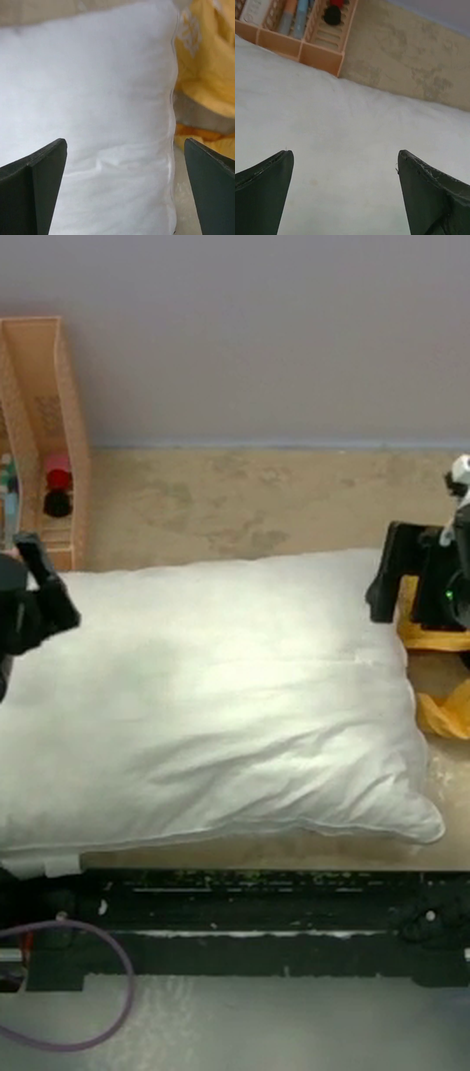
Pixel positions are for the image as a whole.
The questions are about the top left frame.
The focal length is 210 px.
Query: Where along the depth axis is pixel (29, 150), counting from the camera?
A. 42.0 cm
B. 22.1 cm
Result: B. 22.1 cm
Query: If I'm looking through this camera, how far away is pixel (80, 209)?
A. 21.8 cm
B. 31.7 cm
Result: A. 21.8 cm
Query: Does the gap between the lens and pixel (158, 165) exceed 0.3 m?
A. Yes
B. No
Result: B. No
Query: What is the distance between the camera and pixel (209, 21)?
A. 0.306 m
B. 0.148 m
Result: A. 0.306 m
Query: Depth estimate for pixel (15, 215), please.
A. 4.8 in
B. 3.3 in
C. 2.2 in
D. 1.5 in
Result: B. 3.3 in
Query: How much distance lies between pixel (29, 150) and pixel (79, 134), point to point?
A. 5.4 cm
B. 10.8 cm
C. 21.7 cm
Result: A. 5.4 cm
